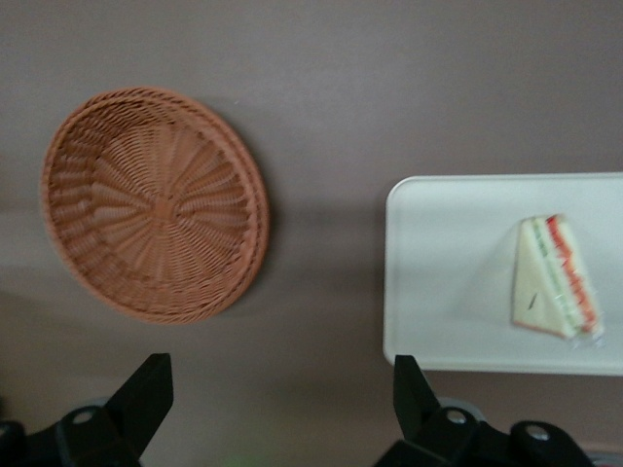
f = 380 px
depth from camera for the point at (364, 290)
[a] 10 inches
[b] 20 inches
Answer: [b]
depth from camera for the point at (440, 18)
[a] 4 inches
[b] 16 inches
[c] 9 inches
Answer: [b]
depth from camera for the point at (334, 233)
[a] 19 inches
[b] 39 inches
[c] 10 inches
[d] 80 inches
Answer: [a]
